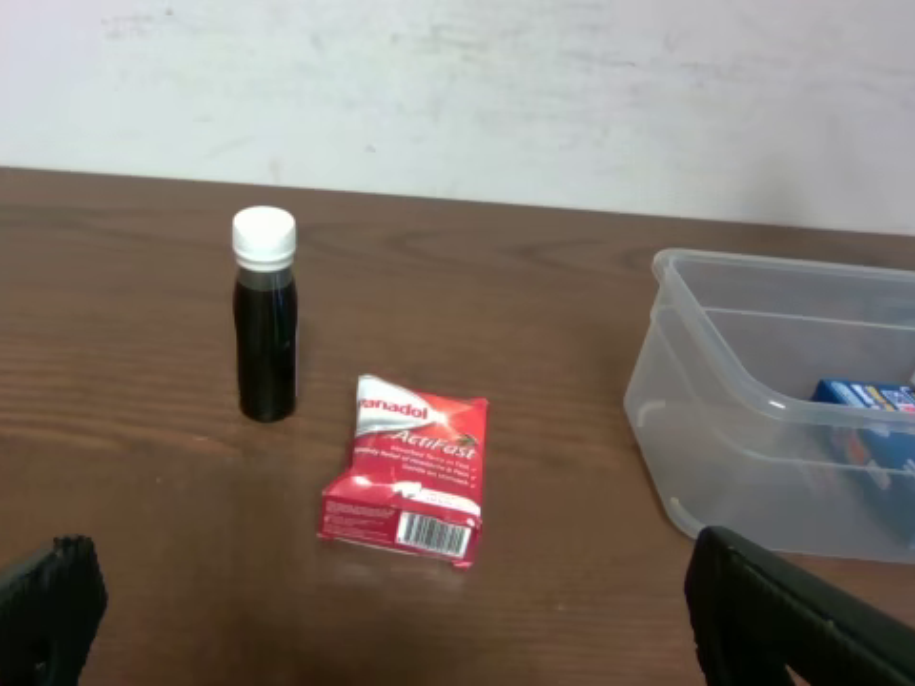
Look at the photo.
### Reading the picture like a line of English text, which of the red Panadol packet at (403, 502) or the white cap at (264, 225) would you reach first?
the white cap

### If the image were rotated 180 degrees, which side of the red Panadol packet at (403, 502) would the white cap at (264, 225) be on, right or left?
right

